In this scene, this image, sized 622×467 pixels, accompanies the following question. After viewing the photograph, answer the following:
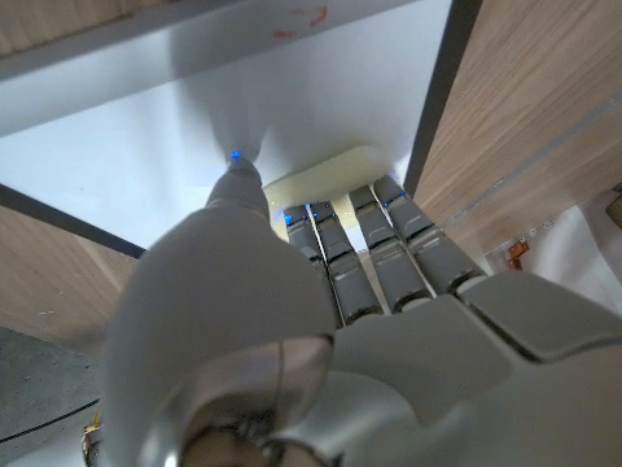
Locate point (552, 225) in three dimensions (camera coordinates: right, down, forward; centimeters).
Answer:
(33.8, -1.1, 38.4)

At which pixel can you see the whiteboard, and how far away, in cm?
[100,143], 11.4 cm

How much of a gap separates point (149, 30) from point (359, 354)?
0.10 metres

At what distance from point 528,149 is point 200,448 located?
0.798ft

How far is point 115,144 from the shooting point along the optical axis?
0.382 feet

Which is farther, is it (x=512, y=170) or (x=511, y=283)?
(x=512, y=170)

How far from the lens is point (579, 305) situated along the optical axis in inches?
2.14

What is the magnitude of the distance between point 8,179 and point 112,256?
8.9 cm

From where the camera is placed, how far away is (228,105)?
111mm

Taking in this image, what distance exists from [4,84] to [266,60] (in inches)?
2.99

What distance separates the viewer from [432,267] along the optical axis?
9.2 cm

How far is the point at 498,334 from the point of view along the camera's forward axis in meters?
0.06

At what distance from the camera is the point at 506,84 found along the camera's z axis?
0.14 metres

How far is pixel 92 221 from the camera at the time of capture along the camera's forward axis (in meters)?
0.15

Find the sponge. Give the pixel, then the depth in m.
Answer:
(332, 174), 0.141 m

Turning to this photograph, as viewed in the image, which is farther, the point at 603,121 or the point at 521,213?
the point at 521,213

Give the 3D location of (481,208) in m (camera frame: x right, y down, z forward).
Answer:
(0.164, -0.022, 0.269)

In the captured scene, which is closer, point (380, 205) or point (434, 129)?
point (380, 205)

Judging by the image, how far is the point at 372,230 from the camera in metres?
0.12
